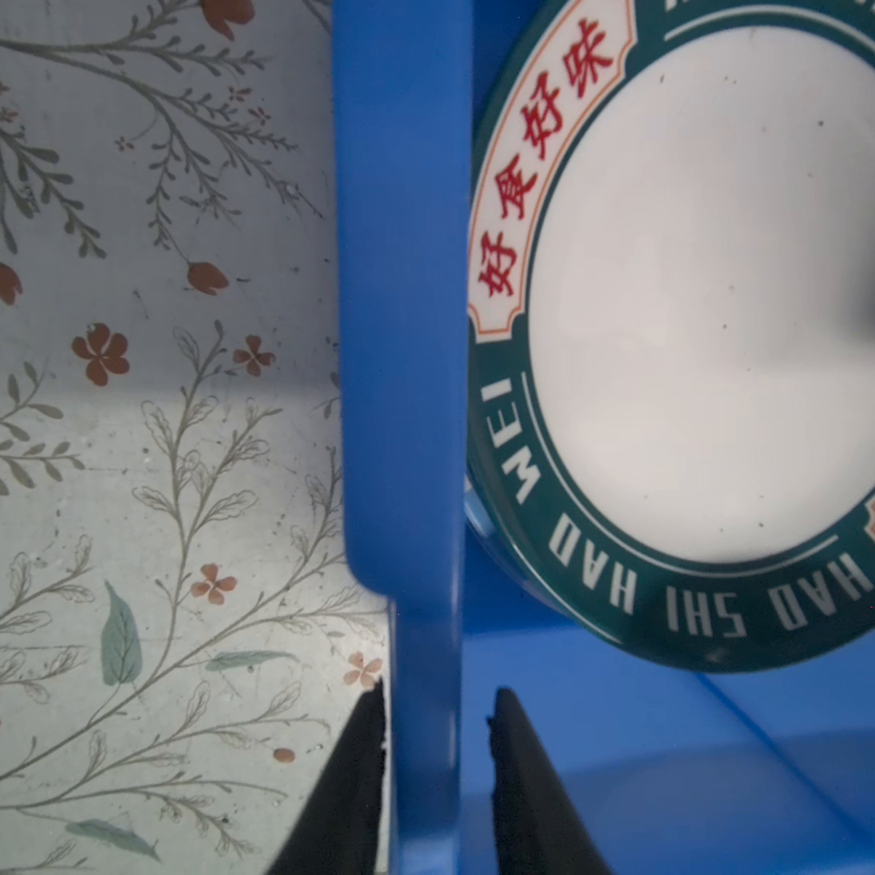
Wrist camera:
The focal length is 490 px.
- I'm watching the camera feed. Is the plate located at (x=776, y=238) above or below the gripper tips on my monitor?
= Above
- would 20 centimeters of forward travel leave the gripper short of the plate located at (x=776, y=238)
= No
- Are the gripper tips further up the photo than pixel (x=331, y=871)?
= Yes
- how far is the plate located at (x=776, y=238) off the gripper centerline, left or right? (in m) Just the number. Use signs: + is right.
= 0.107
